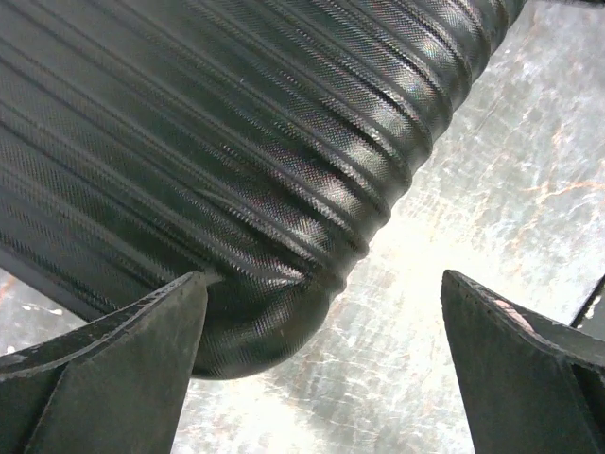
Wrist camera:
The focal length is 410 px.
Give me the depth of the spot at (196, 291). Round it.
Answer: About 14cm.
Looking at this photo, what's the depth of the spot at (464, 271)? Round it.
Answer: 38cm or so.
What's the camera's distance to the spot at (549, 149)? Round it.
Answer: 40cm or so.
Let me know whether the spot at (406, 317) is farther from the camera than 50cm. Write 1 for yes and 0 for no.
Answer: 0
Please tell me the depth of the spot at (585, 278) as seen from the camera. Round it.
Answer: Close to 39cm.
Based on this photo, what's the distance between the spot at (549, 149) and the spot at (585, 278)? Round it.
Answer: 13cm
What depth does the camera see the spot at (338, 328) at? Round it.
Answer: Maybe 37cm.
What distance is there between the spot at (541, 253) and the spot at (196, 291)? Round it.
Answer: Just about 37cm.
